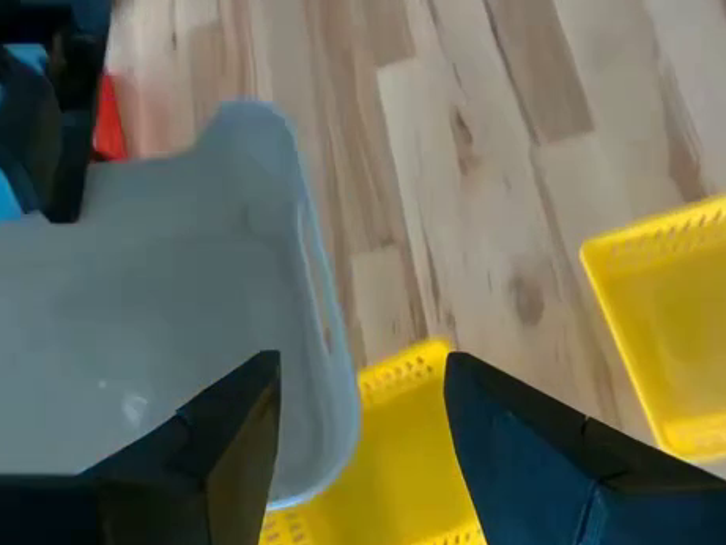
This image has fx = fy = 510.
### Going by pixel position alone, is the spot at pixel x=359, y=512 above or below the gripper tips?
Below.

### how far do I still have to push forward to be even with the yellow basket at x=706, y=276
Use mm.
Approximately 173 mm.

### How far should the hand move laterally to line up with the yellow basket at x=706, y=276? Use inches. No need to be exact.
Right 8 in.

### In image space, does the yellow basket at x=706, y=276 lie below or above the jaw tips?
Above.

